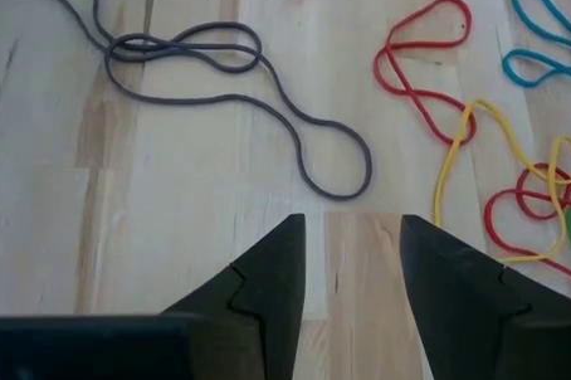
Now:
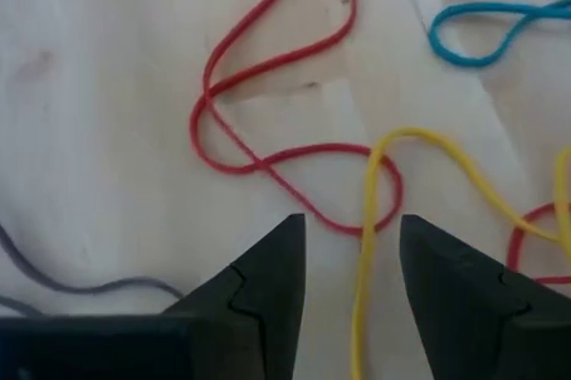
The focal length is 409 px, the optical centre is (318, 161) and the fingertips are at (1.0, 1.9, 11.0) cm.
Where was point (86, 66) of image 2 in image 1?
[323, 9]
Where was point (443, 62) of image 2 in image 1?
[507, 76]
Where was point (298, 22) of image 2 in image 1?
[436, 28]
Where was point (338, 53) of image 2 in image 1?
[454, 52]
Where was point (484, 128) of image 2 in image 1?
[520, 116]
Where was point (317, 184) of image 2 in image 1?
[434, 112]
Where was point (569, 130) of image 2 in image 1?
[563, 132]
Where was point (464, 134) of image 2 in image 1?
[510, 115]
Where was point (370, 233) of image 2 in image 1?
[456, 145]
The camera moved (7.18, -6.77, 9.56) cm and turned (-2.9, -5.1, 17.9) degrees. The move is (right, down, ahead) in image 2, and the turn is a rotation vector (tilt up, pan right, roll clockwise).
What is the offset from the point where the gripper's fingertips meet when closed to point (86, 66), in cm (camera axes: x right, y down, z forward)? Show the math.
In image 1: (323, 9)
Lens distortion: small
Without the rotation = (323, 9) rotated by (2.9, 5.1, -17.9) degrees = (308, -14)
Disparity in x = 308 - 86 = 222 px
Pixels from centre = 308 - 318 = -10 px
Depth = (focal length · move right - pixels from centre · move ahead) / disparity = (409 · 7.18 - (-10) · 9.56) / 222 = (2936.62 - (-95.6)) / 222 = 3032.22 / 222 = 13.7 cm
Right of the camera = (x - centre x) · depth / focal length = (86 - 318) · 13.7 / 409 = -7.8 cm
Down from the camera = (y - centre y) · depth / focal length = (66 - 161) · 13.7 / 409 = -3.2 cm
Offset = (right, down, depth) - fingertips = (-7.8, -3.2, 13.7) - (1.0, 1.9, 11.0) = (-8.8, -5.1, 2.7) cm
Is that point where the fingertips would close? no
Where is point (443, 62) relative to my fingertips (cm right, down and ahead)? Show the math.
In image 1: (507, 76)
Lens distortion: small
Without the rotation = (507, 76) rotated by (2.9, 5.1, -17.9) degrees = (515, -13)
Disparity in y = -13 - 62 = -75 px
Pixels from centre = -13 - 161 = -174 px
Depth = (focal length · move down - pixels from centre · move ahead) / disparity = (409 · (-6.77) - (-174) · 9.56) / (-75) = (-2768.93 - (-1663.44)) / (-75) = -1105.49 / (-75) = 14.7 cm
Right of the camera = (x - centre x) · depth / focal length = (443 - 318) · 14.7 / 409 = 4.5 cm
Down from the camera = (y - centre y) · depth / focal length = (62 - 161) · 14.7 / 409 = -3.6 cm
Offset = (right, down, depth) - fingertips = (4.5, -3.6, 14.7) - (1.0, 1.9, 11.0) = (3.5, -5.5, 3.7) cm
Is that point where the fingertips would close? no
